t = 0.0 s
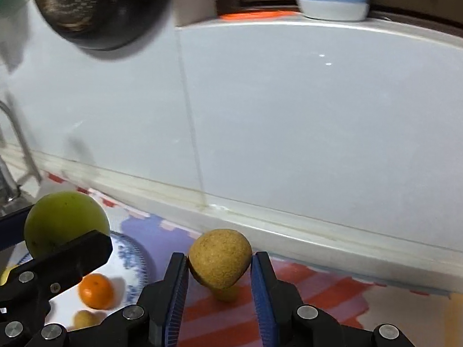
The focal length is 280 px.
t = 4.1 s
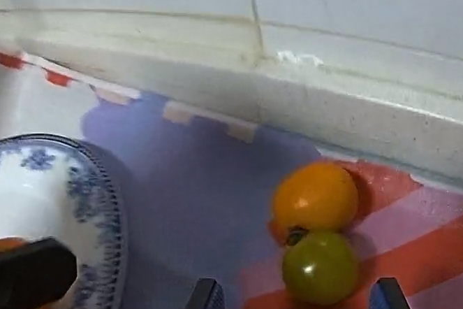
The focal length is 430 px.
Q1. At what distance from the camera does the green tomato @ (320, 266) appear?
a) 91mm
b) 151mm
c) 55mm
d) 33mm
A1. b)

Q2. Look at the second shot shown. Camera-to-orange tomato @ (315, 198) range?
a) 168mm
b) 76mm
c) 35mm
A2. a)

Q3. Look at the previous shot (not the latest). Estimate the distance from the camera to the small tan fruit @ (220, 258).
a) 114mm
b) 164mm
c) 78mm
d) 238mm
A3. a)

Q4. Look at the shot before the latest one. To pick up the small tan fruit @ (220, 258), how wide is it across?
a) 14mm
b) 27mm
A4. b)

